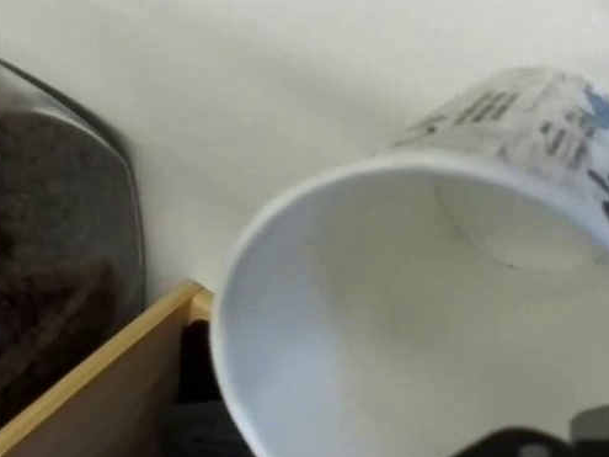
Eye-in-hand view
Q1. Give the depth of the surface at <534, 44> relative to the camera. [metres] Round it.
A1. 0.27

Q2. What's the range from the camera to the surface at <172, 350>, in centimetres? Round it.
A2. 36

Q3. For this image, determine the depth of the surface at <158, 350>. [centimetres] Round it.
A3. 35

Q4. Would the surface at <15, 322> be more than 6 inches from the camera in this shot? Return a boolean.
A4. True

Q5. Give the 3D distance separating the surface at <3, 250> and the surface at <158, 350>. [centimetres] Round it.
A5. 7

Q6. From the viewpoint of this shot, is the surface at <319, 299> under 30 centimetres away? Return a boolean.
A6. True

